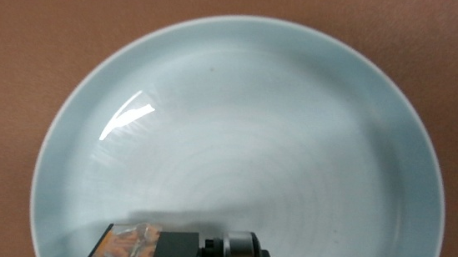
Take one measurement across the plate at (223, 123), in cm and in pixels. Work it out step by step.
Real size ≈ 17.3 cm
Edges: (46, 137), (441, 185)
Size in the image = sqrt((441 - 46)^2 + (185 - 137)^2) = 398 px
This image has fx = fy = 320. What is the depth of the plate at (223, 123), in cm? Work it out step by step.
Distance = focal length * real size / size in the image = 320 * 17.3 / 398 = 13.9 cm
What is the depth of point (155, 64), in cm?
14.3
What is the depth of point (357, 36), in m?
0.149
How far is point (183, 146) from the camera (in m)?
0.154
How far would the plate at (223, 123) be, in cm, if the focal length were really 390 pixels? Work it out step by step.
Distance = focal length * real size / size in the image = 390 * 17.3 / 398 = 17.0 cm
